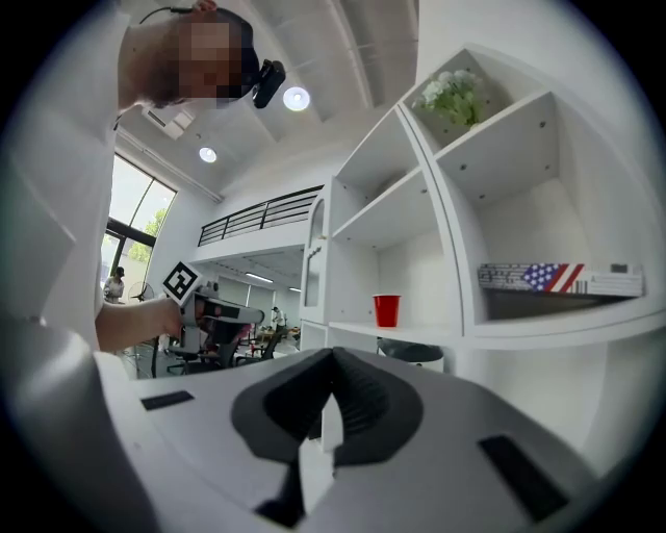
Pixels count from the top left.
**Compute the depth of the spot at pixel [334, 153] in camera coordinates. Use cm.**
The distance from the camera to the spot at pixel [334, 153] is 301 cm.

**Say how far the spot at pixel [245, 191] is from the spot at pixel [238, 135]. Use cm.**
As the crow flies, the spot at pixel [245, 191] to the spot at pixel [238, 135] is 166 cm.

**Next, the distance between the spot at pixel [277, 210] and the spot at pixel [377, 149]. Use cm.**
The Euclidean distance from the spot at pixel [277, 210] to the spot at pixel [377, 149] measures 312 cm.

